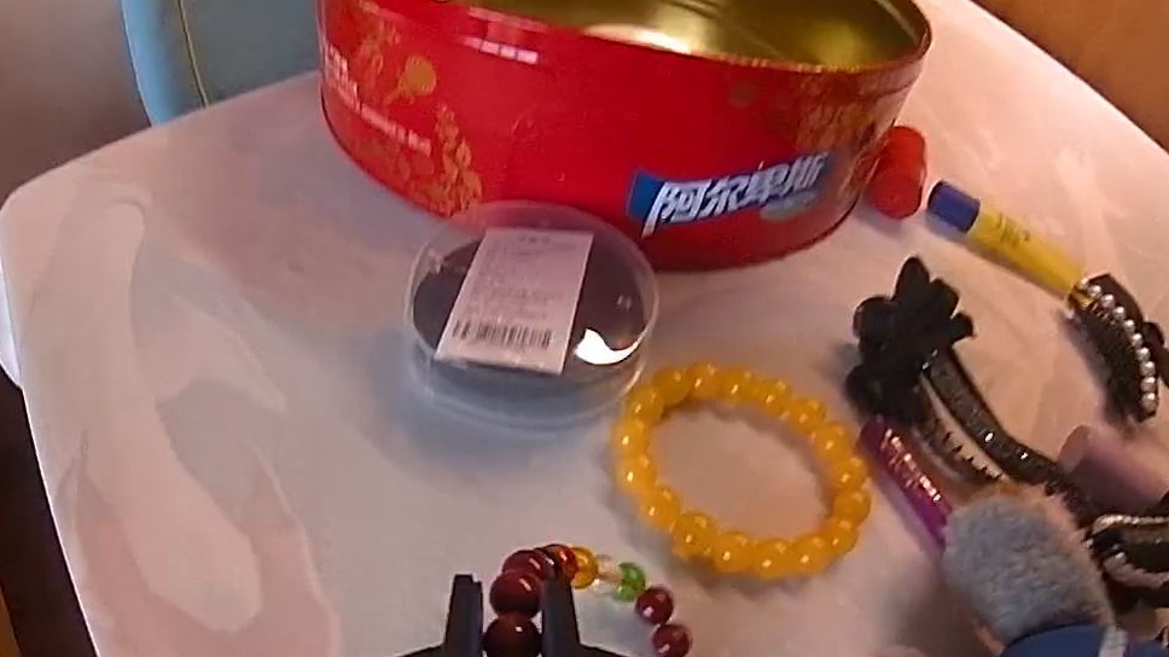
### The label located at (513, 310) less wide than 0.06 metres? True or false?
True

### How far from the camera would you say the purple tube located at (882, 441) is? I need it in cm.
21 centimetres

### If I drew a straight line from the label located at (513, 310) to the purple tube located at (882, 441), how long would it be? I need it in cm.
12 centimetres

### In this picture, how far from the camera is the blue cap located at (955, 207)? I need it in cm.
29 centimetres

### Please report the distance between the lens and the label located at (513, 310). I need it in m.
0.21 metres

